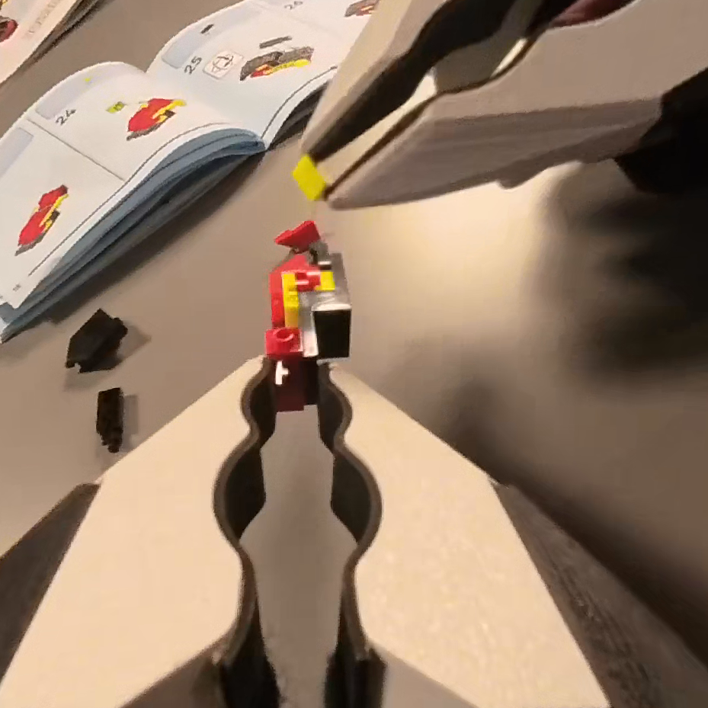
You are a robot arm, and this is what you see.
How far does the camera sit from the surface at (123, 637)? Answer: 2.6 in
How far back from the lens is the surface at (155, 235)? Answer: 9.9 in
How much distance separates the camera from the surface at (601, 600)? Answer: 3.0 in
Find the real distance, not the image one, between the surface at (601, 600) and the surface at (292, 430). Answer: 4.8 in
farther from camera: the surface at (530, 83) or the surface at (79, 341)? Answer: The surface at (79, 341)
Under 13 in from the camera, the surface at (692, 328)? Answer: Yes
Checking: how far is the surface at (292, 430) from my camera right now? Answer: 7.4 in
